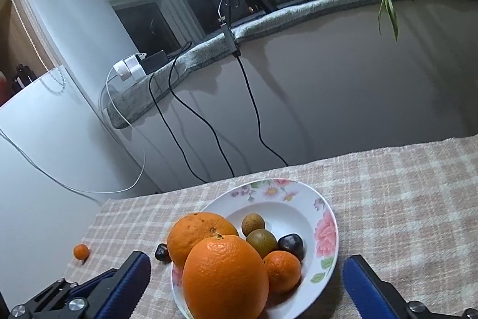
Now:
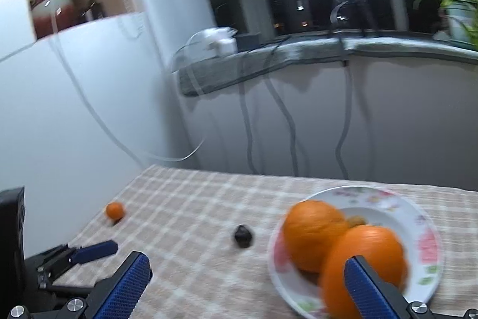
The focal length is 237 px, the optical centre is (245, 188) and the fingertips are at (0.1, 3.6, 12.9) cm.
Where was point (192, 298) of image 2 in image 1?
[134, 315]
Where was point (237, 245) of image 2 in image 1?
[162, 262]
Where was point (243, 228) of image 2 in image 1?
[161, 247]
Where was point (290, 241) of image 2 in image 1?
[173, 258]
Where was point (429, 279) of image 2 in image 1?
[321, 276]
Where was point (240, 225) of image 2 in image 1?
[159, 244]
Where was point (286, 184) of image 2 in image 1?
[205, 192]
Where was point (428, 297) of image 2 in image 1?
[315, 298]
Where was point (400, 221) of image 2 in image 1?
[300, 209]
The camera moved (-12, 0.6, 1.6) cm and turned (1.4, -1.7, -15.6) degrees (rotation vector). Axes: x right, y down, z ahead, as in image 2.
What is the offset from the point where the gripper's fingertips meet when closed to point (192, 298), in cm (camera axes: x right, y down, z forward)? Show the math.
Match in image 1: (134, 315)
Lens distortion: too large to triangulate
Estimated depth: about 24.0 cm
Right of the camera: about -5.9 cm
Down from the camera: about 12.3 cm
Offset = (right, down, depth) - fingertips = (-5.9, 12.3, 24.0) - (0.1, 3.6, 12.9) = (-6.0, 8.7, 11.1) cm
Between the fingers? no
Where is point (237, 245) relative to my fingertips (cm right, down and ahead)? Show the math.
Match in image 1: (162, 262)
Lens distortion: too large to triangulate
Estimated depth: about 29.2 cm
Right of the camera = (x - centre x) * depth / focal length = (237 - 245) * 29.2 / 237 = -1.0 cm
Down from the camera = (y - centre y) * depth / focal length = (245 - 188) * 29.2 / 237 = 7.0 cm
Offset = (right, down, depth) - fingertips = (-1.0, 7.0, 29.2) - (0.1, 3.6, 12.9) = (-1.1, 3.4, 16.3) cm
Between the fingers? no
